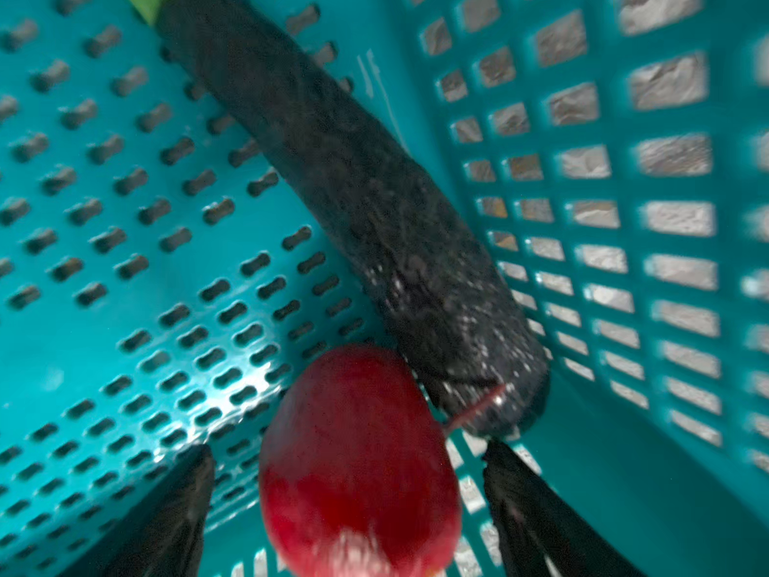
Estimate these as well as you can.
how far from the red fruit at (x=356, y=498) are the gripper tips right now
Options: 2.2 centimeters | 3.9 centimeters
2.2 centimeters
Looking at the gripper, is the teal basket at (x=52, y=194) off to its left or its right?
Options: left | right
left
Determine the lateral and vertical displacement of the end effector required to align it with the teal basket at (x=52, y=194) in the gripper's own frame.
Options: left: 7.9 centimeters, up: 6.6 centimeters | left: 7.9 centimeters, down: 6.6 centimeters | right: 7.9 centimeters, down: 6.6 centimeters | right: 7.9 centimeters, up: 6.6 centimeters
left: 7.9 centimeters, up: 6.6 centimeters
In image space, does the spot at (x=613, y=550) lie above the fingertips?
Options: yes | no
no
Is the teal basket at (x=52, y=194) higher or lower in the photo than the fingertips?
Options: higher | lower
higher
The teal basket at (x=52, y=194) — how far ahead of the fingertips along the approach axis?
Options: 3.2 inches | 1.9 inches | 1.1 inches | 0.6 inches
1.1 inches
